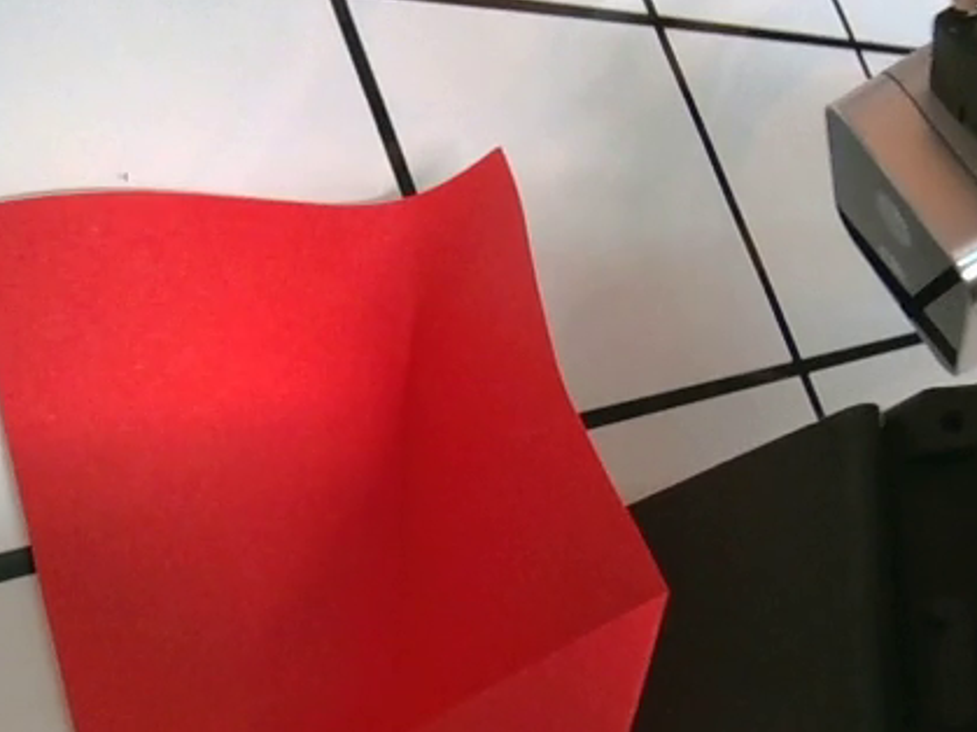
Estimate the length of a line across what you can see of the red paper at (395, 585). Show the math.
Real size: about 8.0 cm
Edge pixels: (60, 664), (637, 529)
Size in pixels = sqrt((637 - 60)^2 + (664 - 529)^2) = 593 px
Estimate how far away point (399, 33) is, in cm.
19.2
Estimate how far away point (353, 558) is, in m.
0.151
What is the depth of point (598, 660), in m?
0.121
